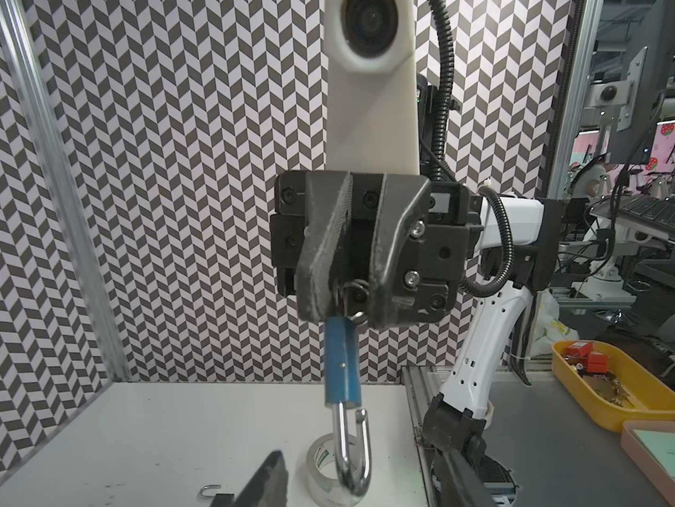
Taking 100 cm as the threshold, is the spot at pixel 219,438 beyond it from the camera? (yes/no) No
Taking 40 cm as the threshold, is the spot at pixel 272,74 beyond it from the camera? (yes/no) Yes
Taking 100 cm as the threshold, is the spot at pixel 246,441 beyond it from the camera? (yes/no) No
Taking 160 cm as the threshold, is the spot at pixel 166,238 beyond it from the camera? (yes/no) No
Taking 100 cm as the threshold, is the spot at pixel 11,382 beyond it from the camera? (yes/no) No
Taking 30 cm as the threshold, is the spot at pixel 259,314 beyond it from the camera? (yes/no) Yes
